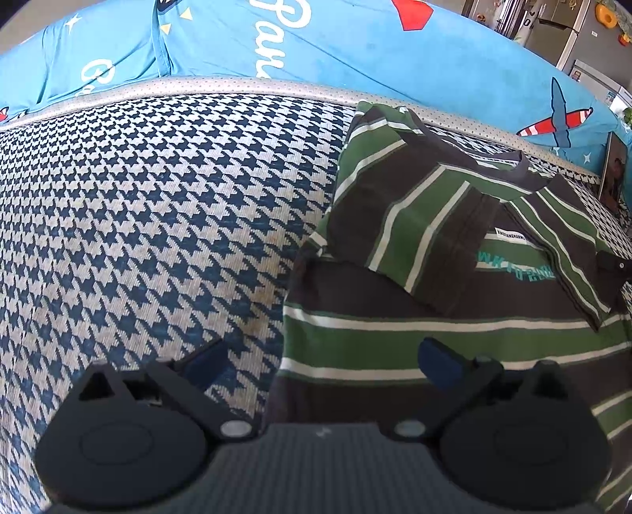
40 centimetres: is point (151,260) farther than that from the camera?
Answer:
No.
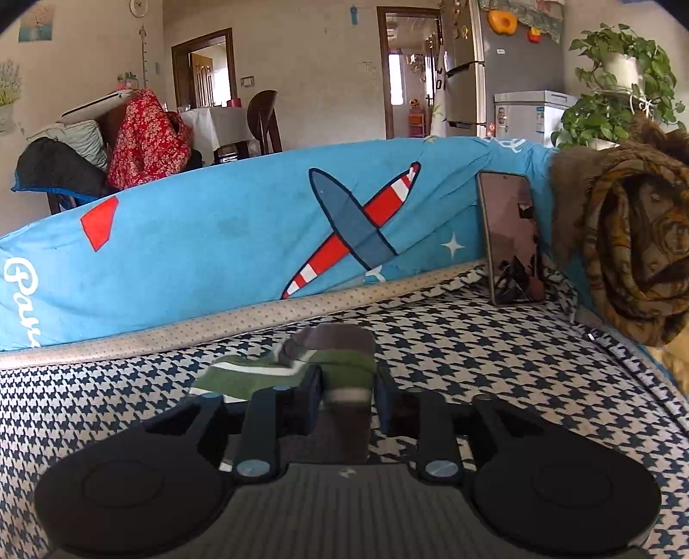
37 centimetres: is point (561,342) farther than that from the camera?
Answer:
No.
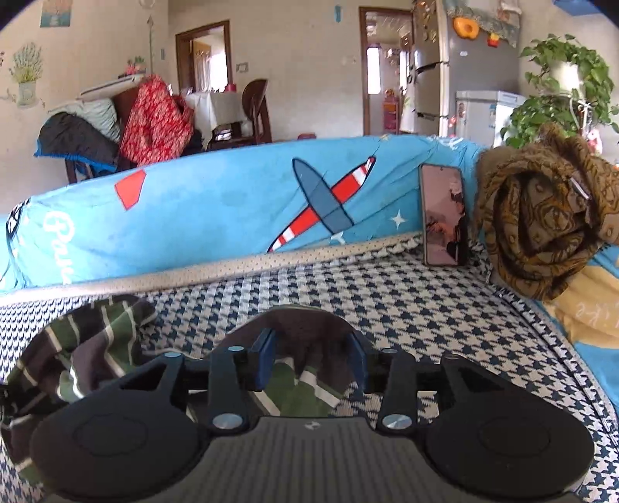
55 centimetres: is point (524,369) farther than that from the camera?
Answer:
No.
